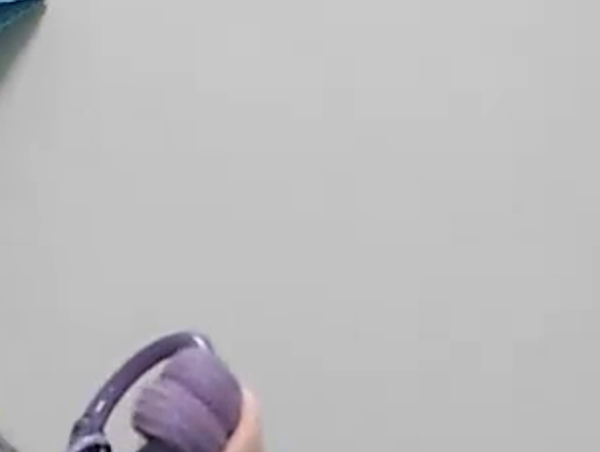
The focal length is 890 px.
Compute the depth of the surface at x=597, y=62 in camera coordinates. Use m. Roughly 0.415 metres from the viewpoint.
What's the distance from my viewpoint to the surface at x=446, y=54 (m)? Somewhere near 0.441 metres.
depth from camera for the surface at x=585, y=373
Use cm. That's 40.9 centimetres.
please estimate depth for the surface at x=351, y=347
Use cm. Close to 45.2 centimetres.
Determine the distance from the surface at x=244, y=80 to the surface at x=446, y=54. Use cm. Just about 10.5 centimetres.
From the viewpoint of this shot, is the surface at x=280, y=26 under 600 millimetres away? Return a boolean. True
